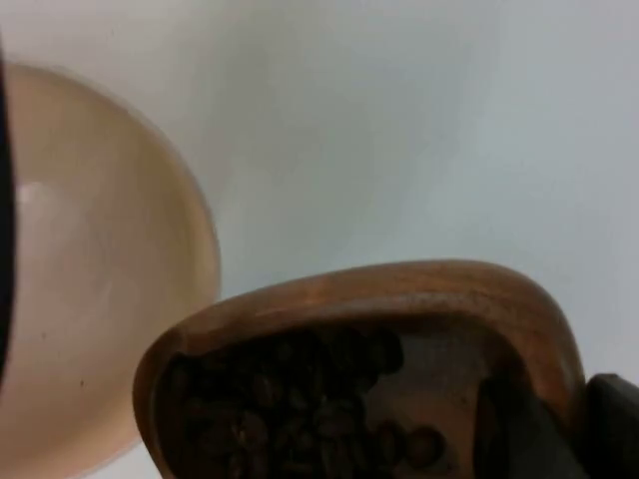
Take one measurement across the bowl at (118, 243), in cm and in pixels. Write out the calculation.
Actual span ≈ 17.3 cm
Opposite edges: (106, 459), (113, 102)
Apparent span = sqrt((113 - 106)^2 + (459 - 102)^2) = 357 px
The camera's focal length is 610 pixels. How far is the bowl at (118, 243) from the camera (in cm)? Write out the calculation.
Depth = focal length * actual span / apparent span = 610 * 17.3 / 357 = 29.6 cm
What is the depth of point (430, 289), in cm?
11.1
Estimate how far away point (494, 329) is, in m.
0.110
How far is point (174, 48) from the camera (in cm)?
31.0
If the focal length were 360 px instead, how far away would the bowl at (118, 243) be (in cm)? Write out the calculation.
Depth = focal length * actual span / apparent span = 360 * 17.3 / 357 = 17.4 cm
